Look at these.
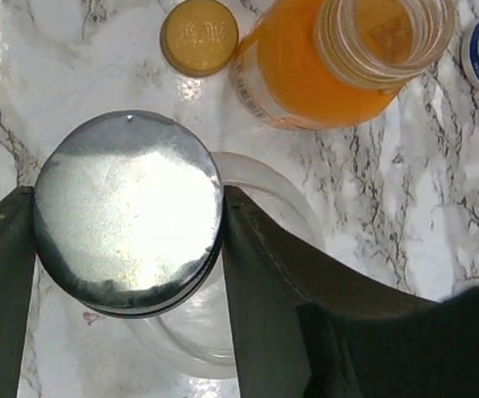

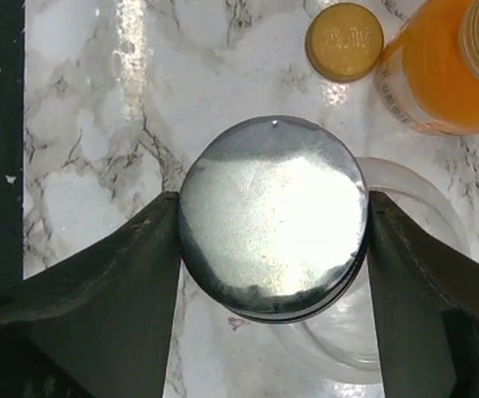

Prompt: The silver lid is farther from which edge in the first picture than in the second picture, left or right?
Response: right

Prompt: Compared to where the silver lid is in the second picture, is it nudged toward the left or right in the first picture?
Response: left

